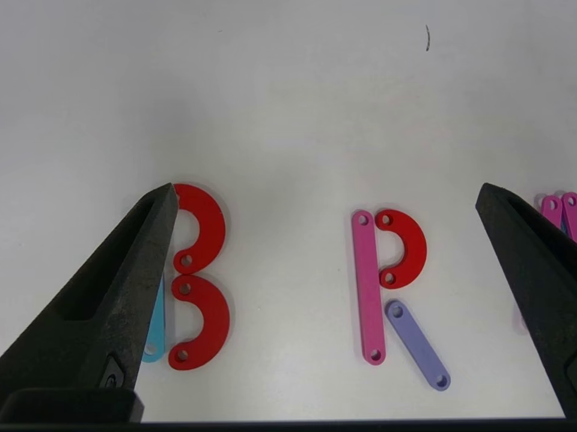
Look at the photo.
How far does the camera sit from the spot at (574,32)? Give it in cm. 40.0 cm
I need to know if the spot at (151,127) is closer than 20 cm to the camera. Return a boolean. false
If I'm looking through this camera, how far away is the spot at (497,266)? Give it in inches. 13.9 in
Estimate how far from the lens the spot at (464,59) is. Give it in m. 0.375 m
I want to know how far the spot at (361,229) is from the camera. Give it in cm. 33.3 cm
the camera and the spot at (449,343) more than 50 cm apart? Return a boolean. false
